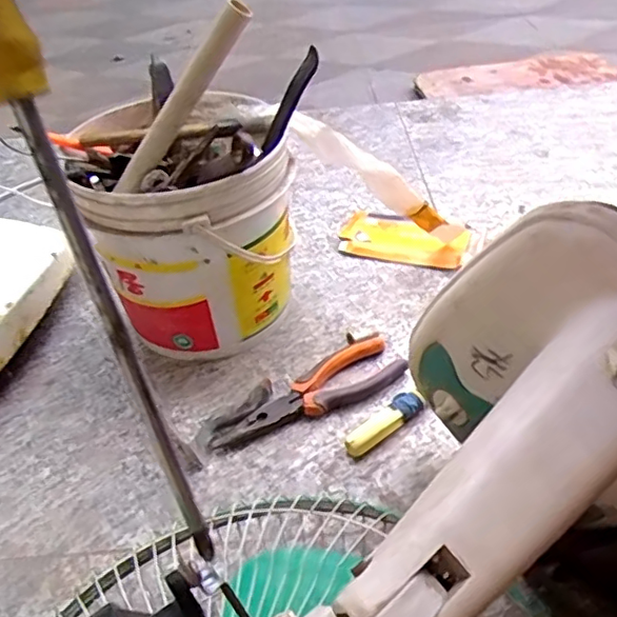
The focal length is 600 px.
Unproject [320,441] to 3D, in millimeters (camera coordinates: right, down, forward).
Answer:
(10, 112, 511)

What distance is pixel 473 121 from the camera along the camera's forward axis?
3.089 feet

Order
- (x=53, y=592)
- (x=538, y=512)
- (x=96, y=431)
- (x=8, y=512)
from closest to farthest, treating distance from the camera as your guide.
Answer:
(x=538, y=512)
(x=53, y=592)
(x=8, y=512)
(x=96, y=431)

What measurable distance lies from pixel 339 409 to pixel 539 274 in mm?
258

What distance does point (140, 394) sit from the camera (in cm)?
17.2

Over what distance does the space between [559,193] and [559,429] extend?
608 millimetres

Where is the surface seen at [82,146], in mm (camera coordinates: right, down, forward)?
(-195, -140, 523)

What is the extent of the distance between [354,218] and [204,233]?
12.65 inches

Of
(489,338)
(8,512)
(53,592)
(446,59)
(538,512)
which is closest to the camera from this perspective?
(538,512)

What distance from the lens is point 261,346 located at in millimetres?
601

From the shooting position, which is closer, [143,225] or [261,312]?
[143,225]

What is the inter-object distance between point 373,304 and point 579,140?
467 mm

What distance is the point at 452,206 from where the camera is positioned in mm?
767

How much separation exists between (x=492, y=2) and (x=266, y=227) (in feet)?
5.48

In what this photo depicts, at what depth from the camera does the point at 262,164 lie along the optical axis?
0.48 metres

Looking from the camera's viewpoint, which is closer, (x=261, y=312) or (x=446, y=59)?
(x=261, y=312)

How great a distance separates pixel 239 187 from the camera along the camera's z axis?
47.7 centimetres

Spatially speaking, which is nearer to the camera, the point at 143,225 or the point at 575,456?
the point at 575,456

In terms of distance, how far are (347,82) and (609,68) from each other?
0.63 m

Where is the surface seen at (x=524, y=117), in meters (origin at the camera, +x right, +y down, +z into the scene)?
(0.336, -0.297, 0.939)

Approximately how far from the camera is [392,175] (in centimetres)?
58.1

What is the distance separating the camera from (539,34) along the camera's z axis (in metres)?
1.76

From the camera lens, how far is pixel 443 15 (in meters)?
1.84
